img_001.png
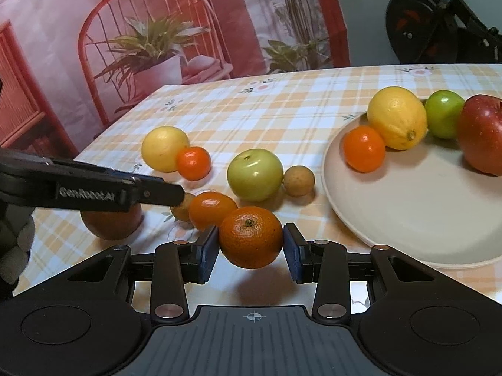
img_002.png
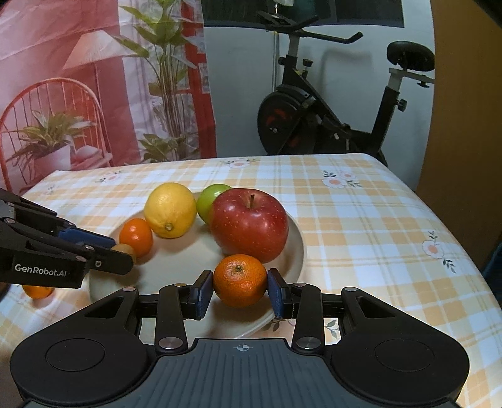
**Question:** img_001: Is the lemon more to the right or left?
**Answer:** right

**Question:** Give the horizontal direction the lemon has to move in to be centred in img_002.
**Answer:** right

